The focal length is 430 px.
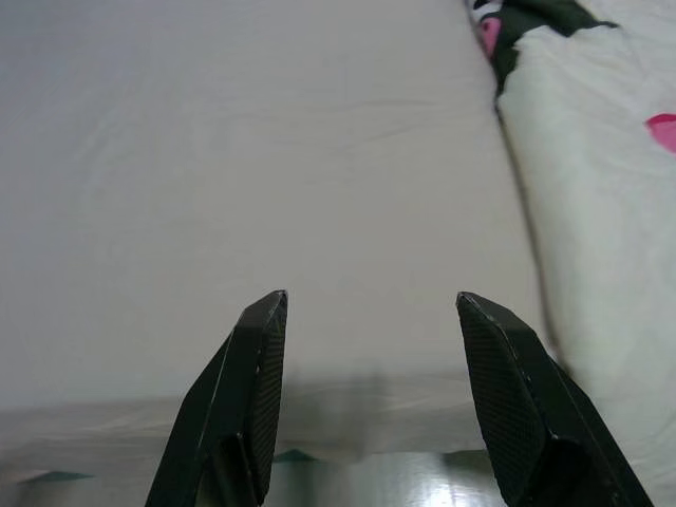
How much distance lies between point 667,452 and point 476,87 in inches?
13.21

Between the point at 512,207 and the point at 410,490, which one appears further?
the point at 410,490

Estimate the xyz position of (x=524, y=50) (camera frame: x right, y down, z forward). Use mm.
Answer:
(178, -184, 396)

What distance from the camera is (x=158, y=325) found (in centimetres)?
31.9

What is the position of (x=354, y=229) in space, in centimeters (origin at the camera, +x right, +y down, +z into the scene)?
(1.5, -1.3, 34.8)

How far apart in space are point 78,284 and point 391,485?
0.58 metres

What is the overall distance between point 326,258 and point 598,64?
0.31 meters

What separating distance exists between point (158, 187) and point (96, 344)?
15.2 centimetres

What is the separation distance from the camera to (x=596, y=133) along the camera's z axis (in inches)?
13.38

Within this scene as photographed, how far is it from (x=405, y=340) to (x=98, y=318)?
0.770 ft

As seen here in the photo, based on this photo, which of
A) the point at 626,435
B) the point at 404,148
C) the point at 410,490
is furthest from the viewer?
the point at 410,490

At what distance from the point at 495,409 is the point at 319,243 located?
10.42 inches

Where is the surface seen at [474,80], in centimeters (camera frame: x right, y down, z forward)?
(14.1, -16.7, 42.8)

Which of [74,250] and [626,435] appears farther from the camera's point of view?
[74,250]

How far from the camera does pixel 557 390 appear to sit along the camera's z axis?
7.2 centimetres

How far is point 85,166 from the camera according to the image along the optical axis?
0.43m

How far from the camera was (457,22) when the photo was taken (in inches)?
18.99

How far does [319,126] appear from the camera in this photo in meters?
0.42

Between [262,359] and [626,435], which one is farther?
[626,435]

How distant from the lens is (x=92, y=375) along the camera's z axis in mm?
306

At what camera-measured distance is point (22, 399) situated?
305mm

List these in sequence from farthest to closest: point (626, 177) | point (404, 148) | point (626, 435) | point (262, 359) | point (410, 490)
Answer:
point (410, 490)
point (404, 148)
point (626, 177)
point (626, 435)
point (262, 359)

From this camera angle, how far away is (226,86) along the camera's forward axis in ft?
1.55
